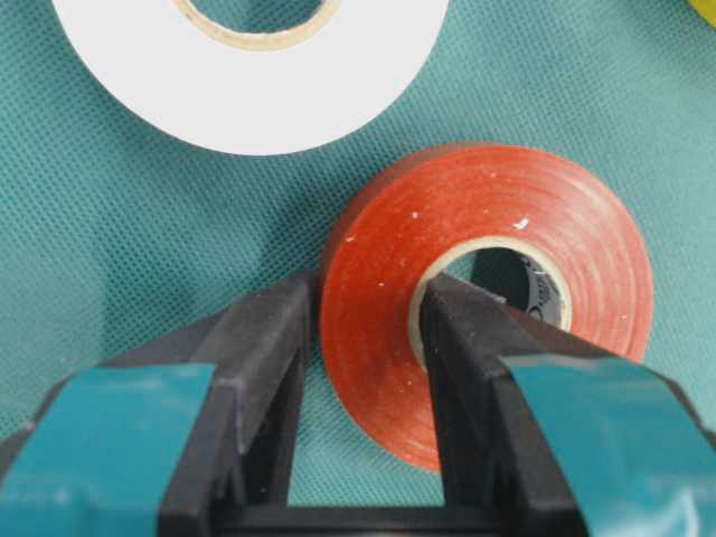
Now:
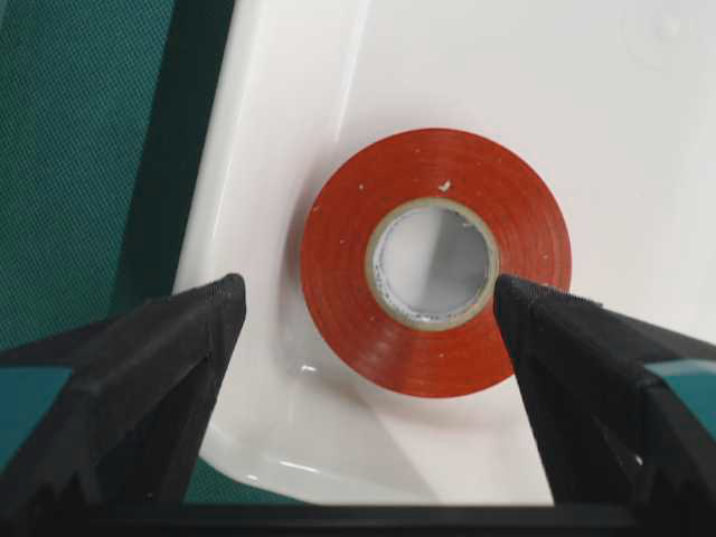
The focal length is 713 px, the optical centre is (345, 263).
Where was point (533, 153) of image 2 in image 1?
out of view
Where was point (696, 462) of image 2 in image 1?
on the gripper
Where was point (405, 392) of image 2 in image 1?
out of view
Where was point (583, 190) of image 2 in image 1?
out of view
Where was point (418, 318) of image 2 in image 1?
out of view
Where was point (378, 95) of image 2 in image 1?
out of view
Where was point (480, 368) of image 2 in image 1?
out of view
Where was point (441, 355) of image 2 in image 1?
out of view
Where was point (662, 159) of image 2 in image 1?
out of view
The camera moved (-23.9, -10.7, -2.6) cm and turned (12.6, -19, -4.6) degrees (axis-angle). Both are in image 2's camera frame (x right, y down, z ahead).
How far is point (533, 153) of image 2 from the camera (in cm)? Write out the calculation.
Match in image 1: out of view, so can't triangulate
Estimated depth ~ 20.4 cm
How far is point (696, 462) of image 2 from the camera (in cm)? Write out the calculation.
Match in image 1: it moves with the camera, so can't triangulate
Estimated depth ~ 8.2 cm
